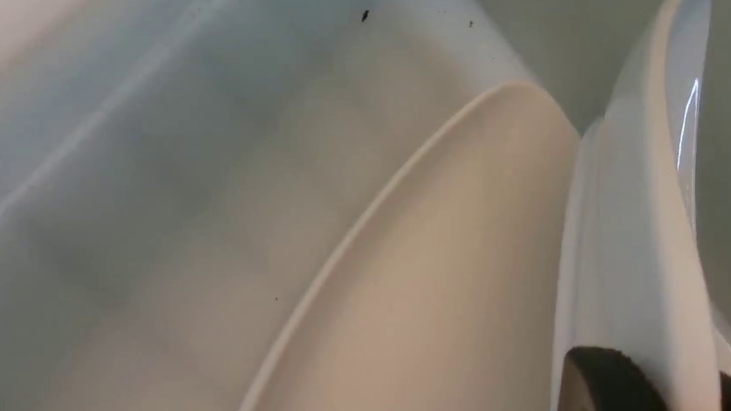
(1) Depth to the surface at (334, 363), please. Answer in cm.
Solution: approx. 23.6 cm
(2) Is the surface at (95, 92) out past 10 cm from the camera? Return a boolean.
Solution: true
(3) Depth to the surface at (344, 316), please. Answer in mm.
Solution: approx. 243 mm
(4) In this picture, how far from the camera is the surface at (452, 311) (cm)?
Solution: approx. 27.0 cm
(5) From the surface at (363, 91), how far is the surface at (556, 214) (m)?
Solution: approx. 0.097 m
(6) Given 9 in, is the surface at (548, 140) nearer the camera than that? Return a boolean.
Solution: false
